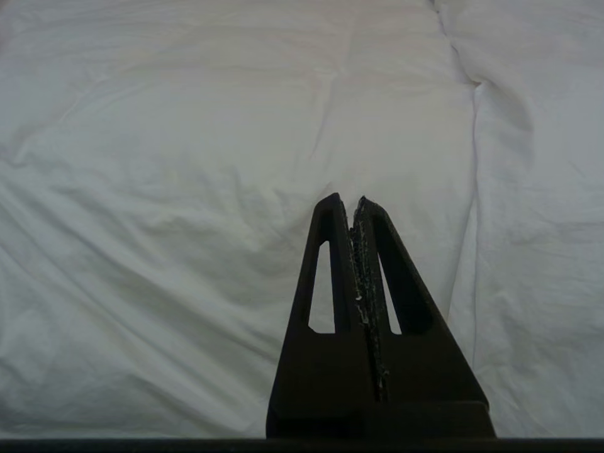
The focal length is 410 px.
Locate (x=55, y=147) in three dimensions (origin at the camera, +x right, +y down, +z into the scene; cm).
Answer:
(-27.3, -8.8, 46.2)

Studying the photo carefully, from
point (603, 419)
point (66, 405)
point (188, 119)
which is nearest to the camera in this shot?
point (603, 419)

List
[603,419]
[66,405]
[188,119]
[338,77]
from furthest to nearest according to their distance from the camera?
[338,77]
[188,119]
[66,405]
[603,419]

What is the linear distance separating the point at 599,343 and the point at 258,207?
338mm

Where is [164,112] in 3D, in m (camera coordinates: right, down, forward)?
(-0.161, -0.134, 0.484)

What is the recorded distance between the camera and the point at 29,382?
15.69 inches

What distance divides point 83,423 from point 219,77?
1.431 ft

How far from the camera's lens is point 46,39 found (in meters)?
0.685

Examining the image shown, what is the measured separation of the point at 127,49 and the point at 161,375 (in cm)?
50.8

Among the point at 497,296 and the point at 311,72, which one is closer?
the point at 497,296

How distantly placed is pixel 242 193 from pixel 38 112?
274mm

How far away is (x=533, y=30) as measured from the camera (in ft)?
1.931

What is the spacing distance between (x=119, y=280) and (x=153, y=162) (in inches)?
5.20

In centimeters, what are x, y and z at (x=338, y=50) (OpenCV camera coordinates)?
(6.2, -29.8, 68.1)

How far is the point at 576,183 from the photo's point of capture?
0.350 m

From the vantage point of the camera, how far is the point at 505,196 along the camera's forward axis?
1.197ft

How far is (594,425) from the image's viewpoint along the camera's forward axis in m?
0.345

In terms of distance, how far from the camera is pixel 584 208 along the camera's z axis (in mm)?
342

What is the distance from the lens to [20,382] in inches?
15.61

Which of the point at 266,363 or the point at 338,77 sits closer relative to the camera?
the point at 266,363

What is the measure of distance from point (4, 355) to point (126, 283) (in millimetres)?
121

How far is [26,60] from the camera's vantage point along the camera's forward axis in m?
0.587

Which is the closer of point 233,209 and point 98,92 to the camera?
point 233,209
